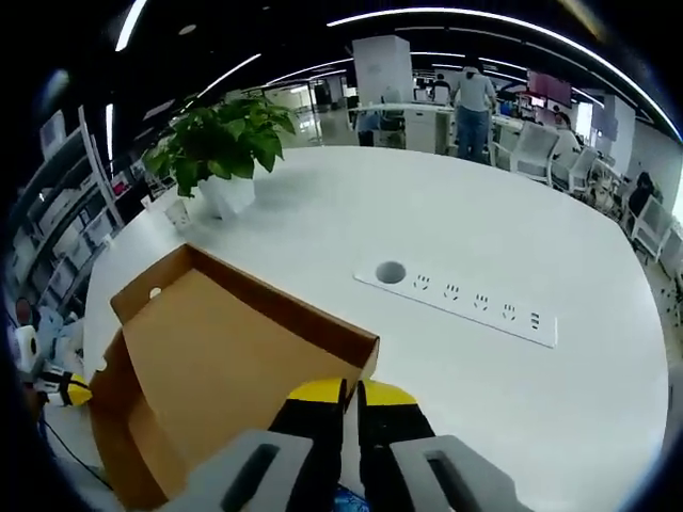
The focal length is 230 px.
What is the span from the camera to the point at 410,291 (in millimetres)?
283

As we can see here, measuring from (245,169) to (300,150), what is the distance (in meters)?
0.577

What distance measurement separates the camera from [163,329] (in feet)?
0.617

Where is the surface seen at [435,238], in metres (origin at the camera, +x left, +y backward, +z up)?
(-0.138, -0.352, 0.059)

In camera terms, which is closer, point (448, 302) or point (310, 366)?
point (310, 366)

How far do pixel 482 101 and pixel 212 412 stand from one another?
2.749m

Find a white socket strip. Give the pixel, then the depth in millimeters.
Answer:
[459,306], 257 millimeters

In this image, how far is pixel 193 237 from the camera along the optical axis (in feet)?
1.559

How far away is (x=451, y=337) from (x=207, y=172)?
0.531 meters

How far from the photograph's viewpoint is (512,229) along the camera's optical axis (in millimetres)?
350

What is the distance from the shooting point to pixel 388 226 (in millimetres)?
388

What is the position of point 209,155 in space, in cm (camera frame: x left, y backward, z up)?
(29.9, -35.4, 24.9)

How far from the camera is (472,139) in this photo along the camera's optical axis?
1884mm

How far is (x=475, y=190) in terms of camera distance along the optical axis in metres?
0.467

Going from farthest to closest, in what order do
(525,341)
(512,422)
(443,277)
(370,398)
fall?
(443,277) → (525,341) → (512,422) → (370,398)

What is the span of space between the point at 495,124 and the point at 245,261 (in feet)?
9.381

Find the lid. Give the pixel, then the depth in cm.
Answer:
[213,352], 17.1 cm

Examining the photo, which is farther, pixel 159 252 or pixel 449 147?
pixel 449 147

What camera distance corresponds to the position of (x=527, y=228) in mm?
348
